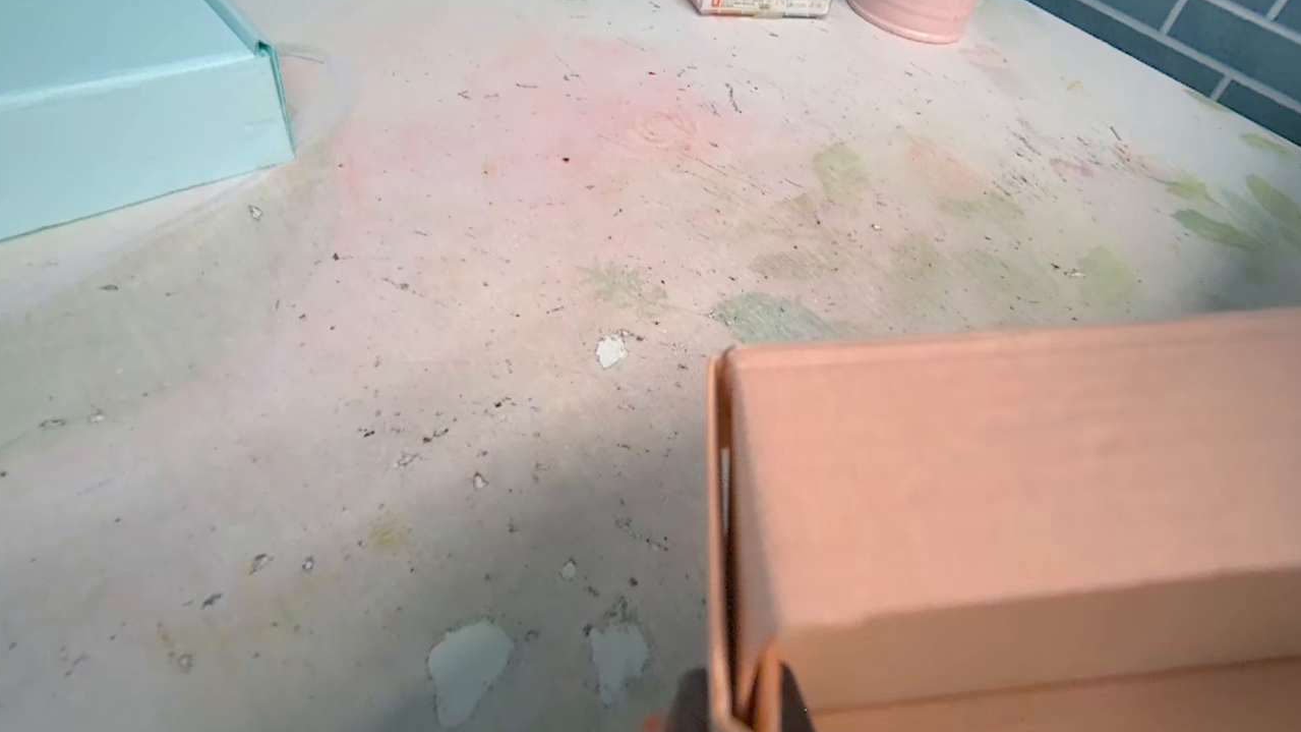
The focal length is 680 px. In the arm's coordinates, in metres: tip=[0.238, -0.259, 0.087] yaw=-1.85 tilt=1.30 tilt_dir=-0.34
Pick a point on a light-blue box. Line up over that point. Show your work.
Light-blue box: at (8, 88)
Going straight down, the gripper lands at: (725, 697)
Offset right in the image ~ -0.209 m
Offset up in the image ~ 0.159 m
Image right, in the arm's axes = (cos(yaw), sin(yaw)) = (cos(-1.85), sin(-1.85)) = (-0.276, -0.961)
Image up, in the arm's axes = (-sin(yaw), cos(yaw)) = (0.961, -0.276)
Move = offset right * image right + offset up * image up = -0.209 * (-0.276, -0.961) + 0.159 * (0.961, -0.276) = (0.210, 0.157) m
New position = tip + move = (0.238, -0.259) + (0.210, 0.157) = (0.448, -0.102) m
Length of the move = sqrt(0.210**2 + 0.157**2) = 0.262 m
Lined up to begin with (within 0.02 m)? 0.262 >= 0.02, so no
